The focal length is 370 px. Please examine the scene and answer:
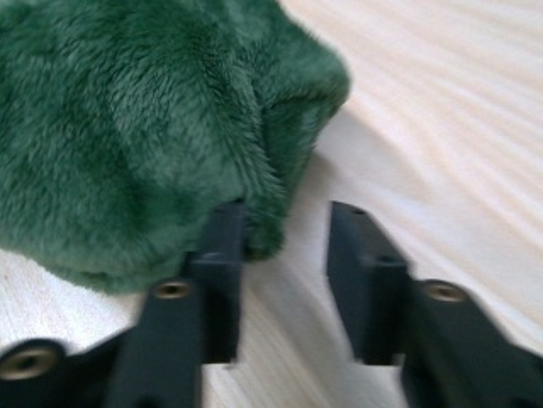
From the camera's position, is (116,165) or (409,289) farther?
(116,165)

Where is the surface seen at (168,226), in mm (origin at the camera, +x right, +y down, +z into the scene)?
(-28, 6, 100)

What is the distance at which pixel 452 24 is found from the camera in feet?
0.639

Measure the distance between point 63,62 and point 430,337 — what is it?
11.3cm

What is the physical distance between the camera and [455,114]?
0.167 metres

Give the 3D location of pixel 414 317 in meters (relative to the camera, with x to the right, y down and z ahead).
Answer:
(0.026, 0.020, 0.068)

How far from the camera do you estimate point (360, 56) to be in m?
0.186

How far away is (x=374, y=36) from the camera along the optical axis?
0.631 feet

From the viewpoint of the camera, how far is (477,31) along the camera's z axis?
19.2 cm

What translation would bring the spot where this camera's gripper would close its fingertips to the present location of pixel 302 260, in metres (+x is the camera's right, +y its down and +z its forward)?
(0.010, 0.014, 0.024)

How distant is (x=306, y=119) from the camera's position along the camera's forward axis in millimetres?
129

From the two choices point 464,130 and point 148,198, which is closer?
point 148,198

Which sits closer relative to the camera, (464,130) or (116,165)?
(116,165)

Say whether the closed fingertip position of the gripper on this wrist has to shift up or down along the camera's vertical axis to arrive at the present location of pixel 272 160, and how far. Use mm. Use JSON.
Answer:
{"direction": "up", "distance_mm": 19}

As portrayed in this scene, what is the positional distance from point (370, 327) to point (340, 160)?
0.305ft

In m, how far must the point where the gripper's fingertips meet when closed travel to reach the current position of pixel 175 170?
0.036

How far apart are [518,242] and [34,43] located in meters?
0.172

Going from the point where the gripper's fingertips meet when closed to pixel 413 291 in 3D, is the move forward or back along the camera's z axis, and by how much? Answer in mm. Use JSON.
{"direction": "back", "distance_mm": 42}

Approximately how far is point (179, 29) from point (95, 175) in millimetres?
51

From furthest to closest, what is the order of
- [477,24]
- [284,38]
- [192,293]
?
1. [477,24]
2. [284,38]
3. [192,293]

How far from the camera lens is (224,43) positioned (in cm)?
11.6

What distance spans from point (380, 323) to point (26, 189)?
9.9 cm

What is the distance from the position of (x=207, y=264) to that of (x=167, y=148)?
0.175 ft

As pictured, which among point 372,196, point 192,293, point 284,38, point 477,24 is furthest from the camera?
point 477,24

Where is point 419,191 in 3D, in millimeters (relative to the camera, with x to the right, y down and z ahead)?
(58, -5, 149)

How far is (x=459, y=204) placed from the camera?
0.479ft

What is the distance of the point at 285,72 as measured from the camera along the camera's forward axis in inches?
4.83
